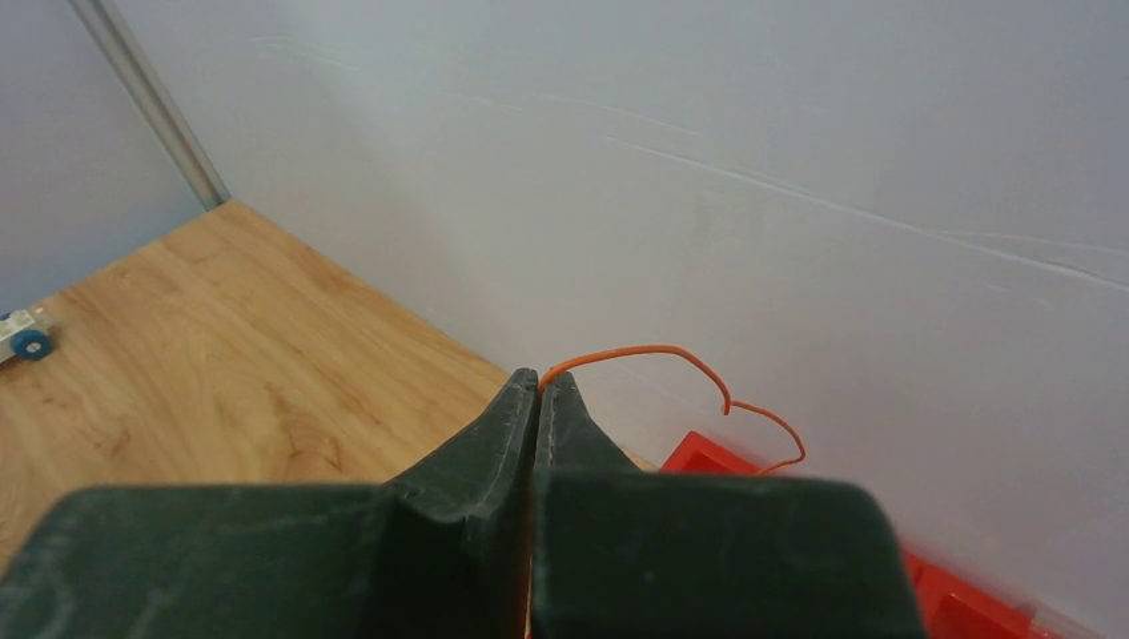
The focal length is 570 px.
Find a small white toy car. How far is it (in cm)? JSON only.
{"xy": [33, 333], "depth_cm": 54.2}
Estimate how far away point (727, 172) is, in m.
0.212
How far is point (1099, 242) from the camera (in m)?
0.149
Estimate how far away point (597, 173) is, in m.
0.259
